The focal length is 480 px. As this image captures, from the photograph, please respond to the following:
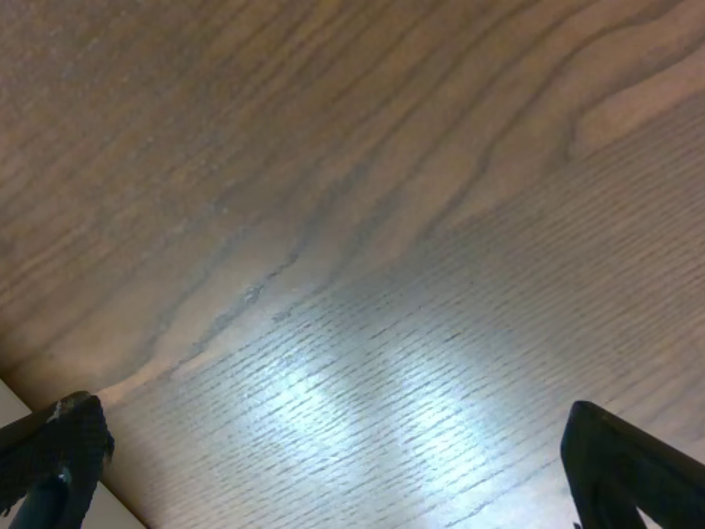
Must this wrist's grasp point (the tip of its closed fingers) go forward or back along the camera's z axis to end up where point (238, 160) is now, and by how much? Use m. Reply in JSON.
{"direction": "forward", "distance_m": 0.117}

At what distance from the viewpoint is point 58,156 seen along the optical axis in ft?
0.678

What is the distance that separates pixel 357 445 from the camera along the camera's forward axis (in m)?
0.266

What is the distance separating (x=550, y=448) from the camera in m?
0.272

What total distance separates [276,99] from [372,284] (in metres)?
0.096

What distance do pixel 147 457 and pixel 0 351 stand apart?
9.6cm

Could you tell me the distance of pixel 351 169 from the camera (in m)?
0.216

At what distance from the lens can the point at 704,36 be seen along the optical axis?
205mm

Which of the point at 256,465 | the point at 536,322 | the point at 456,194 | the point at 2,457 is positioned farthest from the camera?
the point at 256,465

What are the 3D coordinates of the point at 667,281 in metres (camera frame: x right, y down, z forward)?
(0.155, 0.008, 0.242)

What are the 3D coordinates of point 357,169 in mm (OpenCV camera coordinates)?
(2, -43, 216)

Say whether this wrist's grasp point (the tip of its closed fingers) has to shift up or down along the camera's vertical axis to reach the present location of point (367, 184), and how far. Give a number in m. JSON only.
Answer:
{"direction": "up", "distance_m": 0.071}

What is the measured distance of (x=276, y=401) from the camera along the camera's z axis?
0.254 m

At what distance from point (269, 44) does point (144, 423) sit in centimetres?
20.5

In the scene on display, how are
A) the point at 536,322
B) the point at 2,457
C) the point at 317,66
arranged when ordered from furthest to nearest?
1. the point at 536,322
2. the point at 317,66
3. the point at 2,457

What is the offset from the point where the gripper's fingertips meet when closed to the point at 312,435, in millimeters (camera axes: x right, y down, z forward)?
(-17, 60, 167)

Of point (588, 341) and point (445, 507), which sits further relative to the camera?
point (445, 507)

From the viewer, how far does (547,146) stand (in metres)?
0.217

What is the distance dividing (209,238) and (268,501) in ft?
0.530

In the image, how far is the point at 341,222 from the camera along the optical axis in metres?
0.224

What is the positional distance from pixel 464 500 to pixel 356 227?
178 millimetres

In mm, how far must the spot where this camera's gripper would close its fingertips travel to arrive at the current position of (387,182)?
145

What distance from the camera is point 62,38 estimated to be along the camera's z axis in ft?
0.628

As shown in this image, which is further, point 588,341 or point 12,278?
point 588,341

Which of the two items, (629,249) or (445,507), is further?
(445,507)

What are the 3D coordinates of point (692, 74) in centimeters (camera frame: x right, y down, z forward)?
(14.6, -8.2, 21.0)

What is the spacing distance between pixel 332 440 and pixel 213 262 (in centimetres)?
11.9
